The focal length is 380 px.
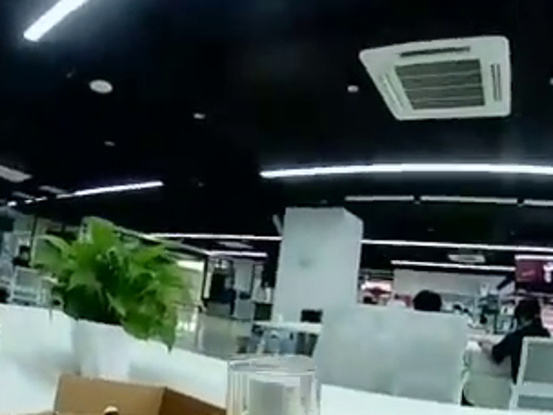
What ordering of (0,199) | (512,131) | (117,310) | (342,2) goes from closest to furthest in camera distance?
(117,310) → (342,2) → (512,131) → (0,199)

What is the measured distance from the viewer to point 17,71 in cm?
283.0

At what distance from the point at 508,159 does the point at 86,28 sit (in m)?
3.792

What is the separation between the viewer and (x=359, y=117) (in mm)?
3170

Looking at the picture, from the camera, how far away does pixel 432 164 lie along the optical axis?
3.582 m

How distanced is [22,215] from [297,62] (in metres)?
4.410

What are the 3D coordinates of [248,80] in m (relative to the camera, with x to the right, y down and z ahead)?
(-0.214, -1.012, 2.943)

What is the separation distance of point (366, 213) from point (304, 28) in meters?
3.359

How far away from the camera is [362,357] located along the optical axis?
3.498ft

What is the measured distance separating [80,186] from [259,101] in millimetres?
3140

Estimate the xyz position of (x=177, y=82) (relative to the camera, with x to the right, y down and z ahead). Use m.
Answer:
(-0.816, -1.064, 3.042)

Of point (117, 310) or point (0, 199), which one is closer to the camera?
point (117, 310)

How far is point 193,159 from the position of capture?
14.436 feet

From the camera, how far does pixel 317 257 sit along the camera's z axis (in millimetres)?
5206

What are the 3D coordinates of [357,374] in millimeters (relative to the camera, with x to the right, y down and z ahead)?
(246, 488, 1046)

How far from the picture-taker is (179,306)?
2.560ft

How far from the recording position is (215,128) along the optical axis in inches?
145.46

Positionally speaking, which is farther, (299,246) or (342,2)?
(299,246)

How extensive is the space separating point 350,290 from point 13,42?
4.812 m

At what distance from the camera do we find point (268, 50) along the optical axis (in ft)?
8.456

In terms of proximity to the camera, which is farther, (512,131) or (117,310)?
(512,131)

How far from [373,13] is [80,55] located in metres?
2.279

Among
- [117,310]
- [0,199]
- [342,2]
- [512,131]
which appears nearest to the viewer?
[117,310]
